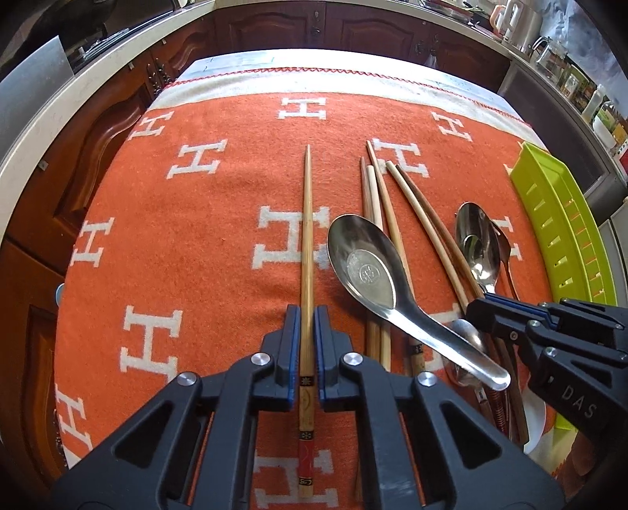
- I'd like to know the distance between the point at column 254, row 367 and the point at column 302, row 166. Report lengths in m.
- Around 0.147 metres.
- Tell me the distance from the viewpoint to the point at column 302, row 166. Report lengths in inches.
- Around 7.0 inches.
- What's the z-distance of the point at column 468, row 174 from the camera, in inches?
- Around 7.4 inches.
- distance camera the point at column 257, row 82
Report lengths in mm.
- Around 246 millimetres.
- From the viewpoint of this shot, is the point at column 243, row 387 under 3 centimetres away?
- No.
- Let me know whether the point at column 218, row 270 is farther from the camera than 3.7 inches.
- Yes.
